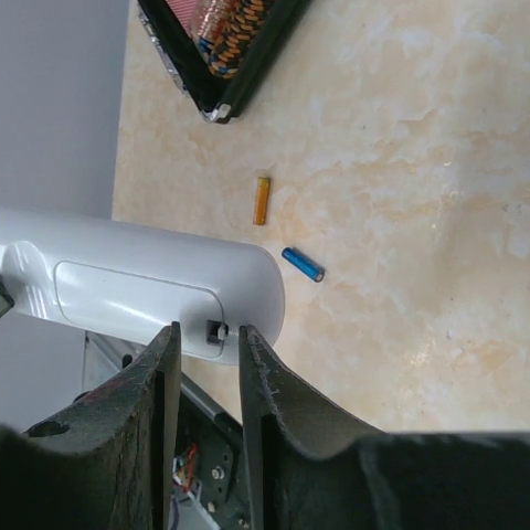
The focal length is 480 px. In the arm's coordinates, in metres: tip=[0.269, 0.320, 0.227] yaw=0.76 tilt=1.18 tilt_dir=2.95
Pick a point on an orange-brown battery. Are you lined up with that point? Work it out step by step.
Orange-brown battery: at (262, 198)
Going straight down, the gripper lands at: (217, 333)
Error right in the image ≈ -0.204 m, after correcting for the viewing angle (in raw pixels, the point is right of the landing spot)
Error up in the image ≈ 0.080 m
Image right, in the arm's axes = (cos(yaw), sin(yaw)) = (cos(0.76), sin(0.76)) = (0.725, 0.689)
Image up, in the arm's axes = (-sin(yaw), cos(yaw)) = (-0.689, 0.725)
Move = error right · image right + error up · image up = -0.204 · (0.725, 0.689) + 0.080 · (-0.689, 0.725) = (-0.203, -0.083) m
New position = tip + move = (0.269, 0.320) + (-0.203, -0.083) = (0.066, 0.237) m
Distance to move = √((-0.203)² + (-0.083)²) = 0.219 m
Lined up (within 0.02 m)? 0.219 ≥ 0.02, so no
